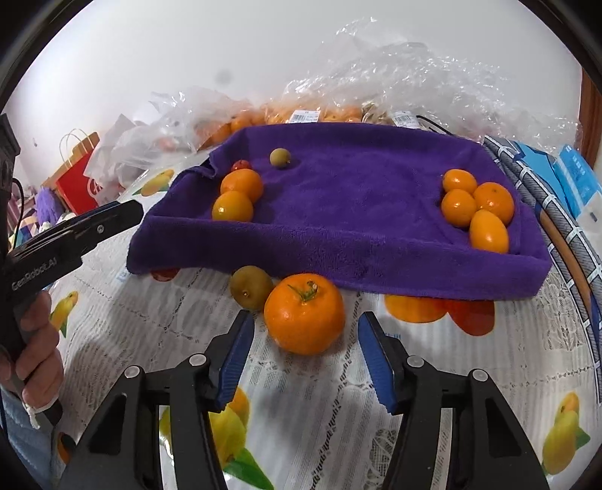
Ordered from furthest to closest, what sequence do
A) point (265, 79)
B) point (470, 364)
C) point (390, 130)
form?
1. point (265, 79)
2. point (390, 130)
3. point (470, 364)

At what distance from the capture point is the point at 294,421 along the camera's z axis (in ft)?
0.318

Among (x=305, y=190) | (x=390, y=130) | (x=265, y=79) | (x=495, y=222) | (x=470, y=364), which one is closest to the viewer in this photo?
(x=470, y=364)

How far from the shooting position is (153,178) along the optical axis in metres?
0.305

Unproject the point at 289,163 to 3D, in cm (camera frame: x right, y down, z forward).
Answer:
(-1.9, -11.0, 25.8)

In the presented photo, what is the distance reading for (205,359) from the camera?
7.3 cm

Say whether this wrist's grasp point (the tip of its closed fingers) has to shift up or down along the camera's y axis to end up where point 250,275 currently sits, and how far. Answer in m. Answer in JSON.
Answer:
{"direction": "up", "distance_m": 0.025}

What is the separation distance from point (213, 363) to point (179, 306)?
10.0 cm

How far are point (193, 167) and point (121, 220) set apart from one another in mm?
116

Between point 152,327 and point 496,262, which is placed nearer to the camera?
point 496,262

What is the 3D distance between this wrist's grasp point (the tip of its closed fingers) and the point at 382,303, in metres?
0.048

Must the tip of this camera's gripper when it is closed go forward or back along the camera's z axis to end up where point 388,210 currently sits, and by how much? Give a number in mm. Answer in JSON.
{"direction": "forward", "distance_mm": 55}

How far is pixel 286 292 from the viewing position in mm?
109

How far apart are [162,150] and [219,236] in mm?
315

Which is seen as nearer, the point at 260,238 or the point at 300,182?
the point at 260,238

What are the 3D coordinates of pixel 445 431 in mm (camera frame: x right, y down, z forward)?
(73, 92, 78)

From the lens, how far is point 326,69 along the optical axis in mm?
313

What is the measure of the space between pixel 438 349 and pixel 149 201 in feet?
1.206

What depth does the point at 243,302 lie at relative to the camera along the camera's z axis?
131 mm

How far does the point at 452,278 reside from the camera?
0.117 m

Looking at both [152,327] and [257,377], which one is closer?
[257,377]

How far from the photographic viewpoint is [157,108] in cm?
24.8

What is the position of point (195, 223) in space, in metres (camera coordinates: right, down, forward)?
(-0.079, -0.023, 0.152)

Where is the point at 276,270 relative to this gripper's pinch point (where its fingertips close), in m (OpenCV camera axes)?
(-0.020, -0.027, 0.021)

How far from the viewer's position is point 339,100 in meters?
0.317

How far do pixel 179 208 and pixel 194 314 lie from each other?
10.8 centimetres

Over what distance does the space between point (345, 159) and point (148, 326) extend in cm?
26.1
